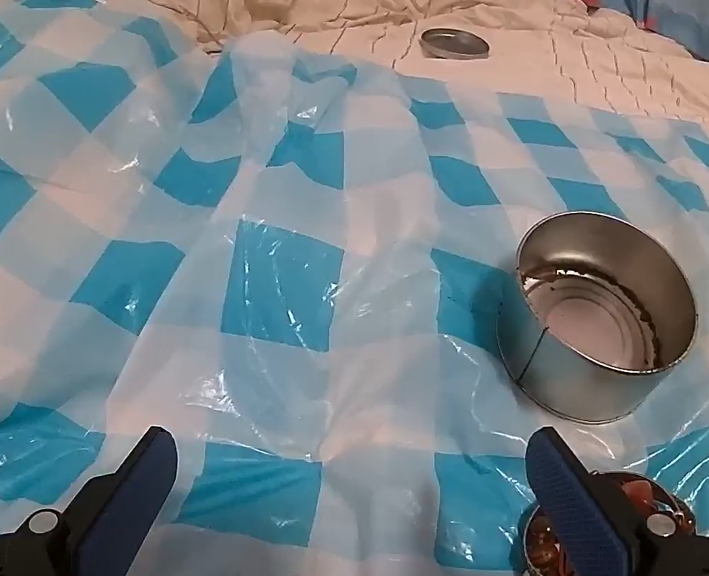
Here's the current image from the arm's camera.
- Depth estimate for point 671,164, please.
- about 0.342 meters
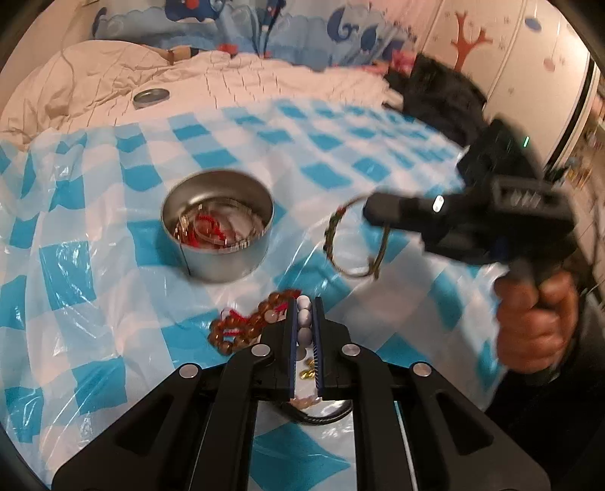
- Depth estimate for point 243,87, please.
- about 0.563 meters
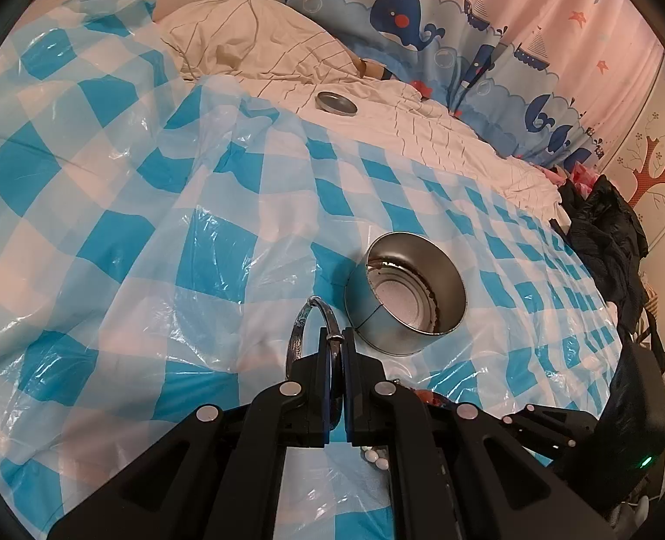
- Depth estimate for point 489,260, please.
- about 0.332 meters
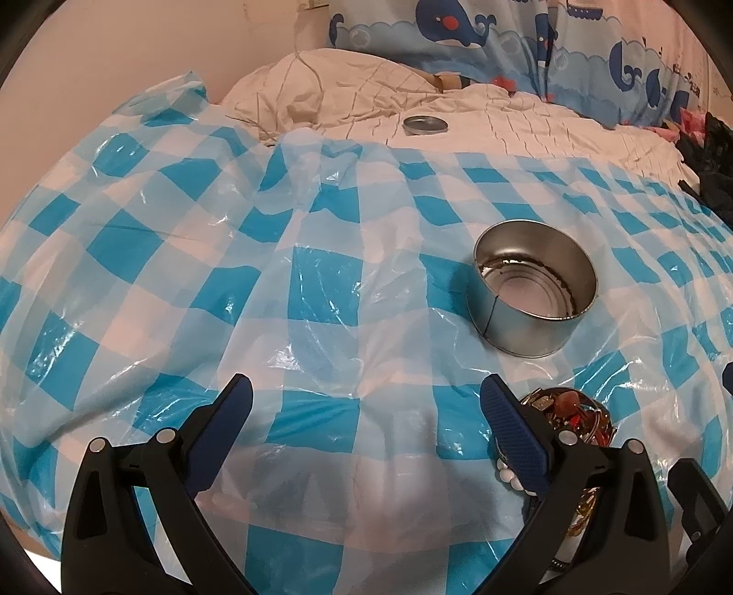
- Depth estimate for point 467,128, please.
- about 0.539 meters
